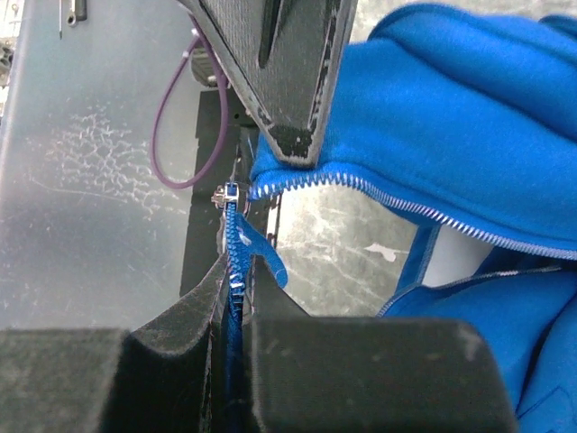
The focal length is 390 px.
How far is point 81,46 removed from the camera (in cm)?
58.8

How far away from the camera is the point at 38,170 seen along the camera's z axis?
580 millimetres

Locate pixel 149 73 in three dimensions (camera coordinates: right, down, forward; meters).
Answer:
(-0.200, -0.205, 0.546)

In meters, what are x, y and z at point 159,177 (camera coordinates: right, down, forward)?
(-0.169, -0.051, 0.499)

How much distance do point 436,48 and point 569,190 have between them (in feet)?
0.247

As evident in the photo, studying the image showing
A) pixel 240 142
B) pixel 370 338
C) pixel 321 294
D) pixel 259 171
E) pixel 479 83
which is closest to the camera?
pixel 370 338

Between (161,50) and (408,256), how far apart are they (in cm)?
43.4

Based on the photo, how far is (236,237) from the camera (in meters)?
0.134

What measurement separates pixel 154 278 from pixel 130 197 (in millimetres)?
120

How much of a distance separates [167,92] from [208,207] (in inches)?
6.99

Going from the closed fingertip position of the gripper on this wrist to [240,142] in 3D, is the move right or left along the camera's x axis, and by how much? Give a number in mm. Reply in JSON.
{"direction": "left", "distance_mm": 45}

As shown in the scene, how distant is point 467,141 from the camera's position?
5.87 inches

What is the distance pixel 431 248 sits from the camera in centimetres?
42.0

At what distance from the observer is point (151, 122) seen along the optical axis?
1.750ft

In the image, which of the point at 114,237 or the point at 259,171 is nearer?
the point at 259,171

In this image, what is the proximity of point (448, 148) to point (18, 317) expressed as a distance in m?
0.641

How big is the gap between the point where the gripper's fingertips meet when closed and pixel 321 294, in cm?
31.1

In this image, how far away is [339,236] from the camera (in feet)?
1.477

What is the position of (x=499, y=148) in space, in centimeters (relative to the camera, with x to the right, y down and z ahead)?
(7.8, -2.6, 15.2)

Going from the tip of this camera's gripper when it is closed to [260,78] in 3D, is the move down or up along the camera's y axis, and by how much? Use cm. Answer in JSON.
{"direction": "up", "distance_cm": 6.4}

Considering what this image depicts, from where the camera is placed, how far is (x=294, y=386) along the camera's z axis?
30 mm

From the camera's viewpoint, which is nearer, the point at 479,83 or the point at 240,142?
the point at 479,83

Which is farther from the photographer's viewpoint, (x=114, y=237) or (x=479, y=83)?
(x=114, y=237)

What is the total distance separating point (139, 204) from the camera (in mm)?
521

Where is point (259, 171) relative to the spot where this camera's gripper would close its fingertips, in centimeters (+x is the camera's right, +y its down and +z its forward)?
(0.7, -3.3, -1.3)

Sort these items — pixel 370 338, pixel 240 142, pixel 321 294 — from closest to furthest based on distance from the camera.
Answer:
pixel 370 338 → pixel 321 294 → pixel 240 142

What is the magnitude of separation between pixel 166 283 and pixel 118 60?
1.121 feet
